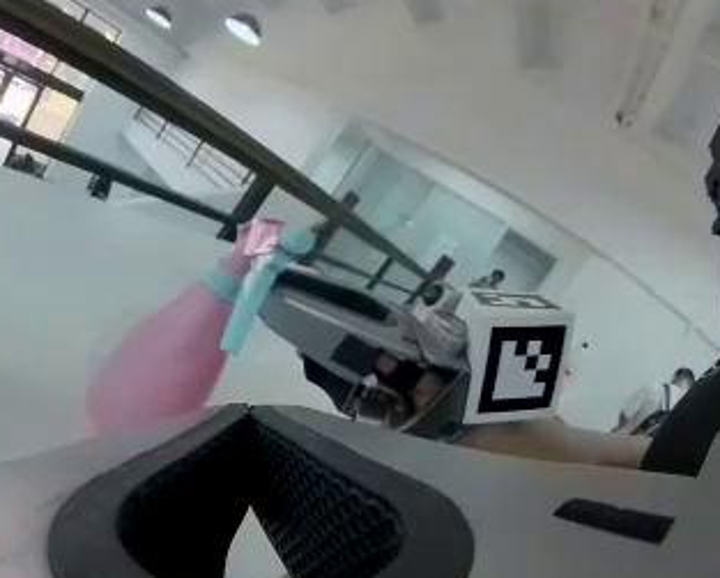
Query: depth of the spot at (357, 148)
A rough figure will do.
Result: 636 centimeters
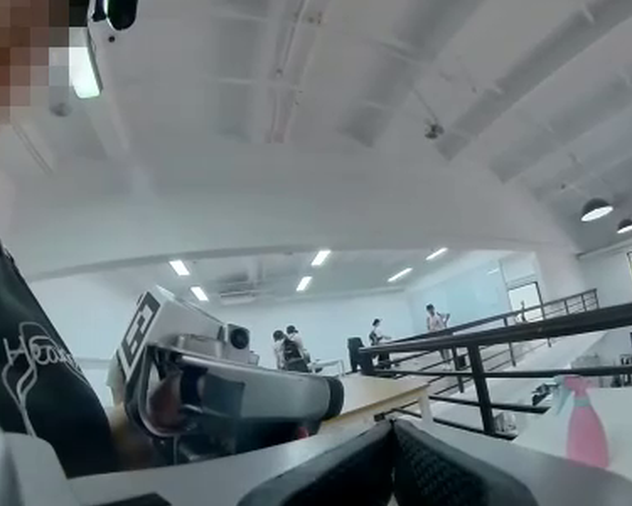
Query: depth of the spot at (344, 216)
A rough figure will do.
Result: 319 centimeters
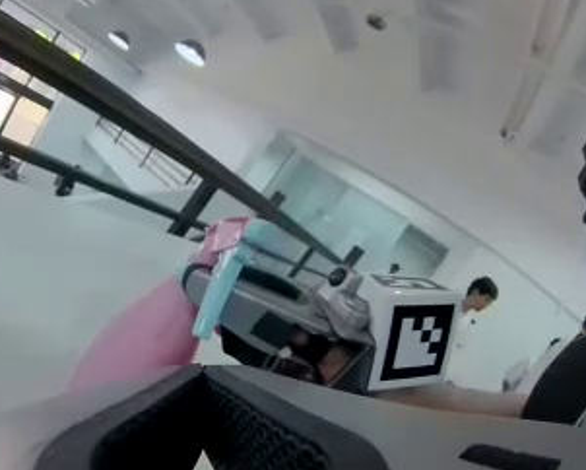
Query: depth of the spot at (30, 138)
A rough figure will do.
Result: 526 centimeters
